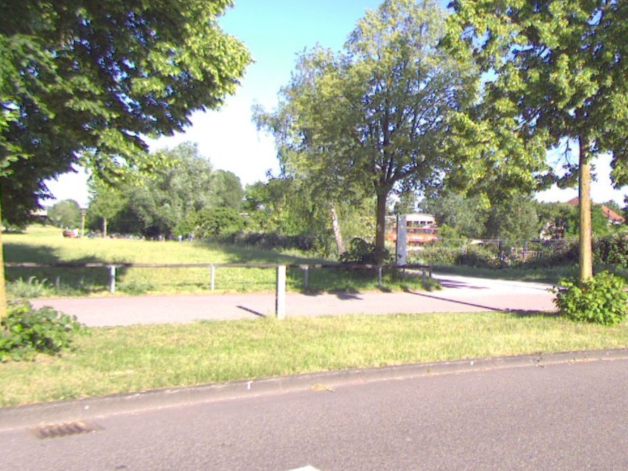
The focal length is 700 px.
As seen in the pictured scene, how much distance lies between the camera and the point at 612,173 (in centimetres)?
1435

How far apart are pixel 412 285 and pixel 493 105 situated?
7.64 m

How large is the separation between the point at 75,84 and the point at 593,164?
418 inches

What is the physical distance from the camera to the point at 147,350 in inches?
349

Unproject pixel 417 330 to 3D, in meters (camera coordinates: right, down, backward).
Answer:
(1.68, 1.48, -11.14)

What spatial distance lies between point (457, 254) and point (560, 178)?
2130 cm

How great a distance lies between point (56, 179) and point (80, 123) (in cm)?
617

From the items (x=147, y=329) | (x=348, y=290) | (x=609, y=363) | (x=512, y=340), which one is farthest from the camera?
(x=348, y=290)

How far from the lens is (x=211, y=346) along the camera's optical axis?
938 centimetres

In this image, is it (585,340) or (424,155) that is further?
(424,155)

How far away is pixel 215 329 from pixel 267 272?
9.37 metres

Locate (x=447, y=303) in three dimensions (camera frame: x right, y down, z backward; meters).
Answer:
(3.02, 1.46, -15.46)

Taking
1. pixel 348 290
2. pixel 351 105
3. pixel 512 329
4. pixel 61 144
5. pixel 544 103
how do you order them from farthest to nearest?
pixel 351 105 > pixel 348 290 > pixel 61 144 > pixel 544 103 > pixel 512 329

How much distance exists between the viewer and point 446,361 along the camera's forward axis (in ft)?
27.6

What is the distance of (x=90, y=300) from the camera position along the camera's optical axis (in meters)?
14.0

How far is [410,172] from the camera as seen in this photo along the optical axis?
21.6 meters

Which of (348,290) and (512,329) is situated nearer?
(512,329)

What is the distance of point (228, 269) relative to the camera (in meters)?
20.1

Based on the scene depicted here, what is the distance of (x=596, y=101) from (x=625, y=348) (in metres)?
4.69

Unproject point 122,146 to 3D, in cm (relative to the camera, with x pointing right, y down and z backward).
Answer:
(-268, -121, -1028)

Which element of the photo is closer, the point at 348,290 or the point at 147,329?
the point at 147,329

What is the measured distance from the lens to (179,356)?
335 inches

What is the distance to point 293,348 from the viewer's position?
30.7 feet
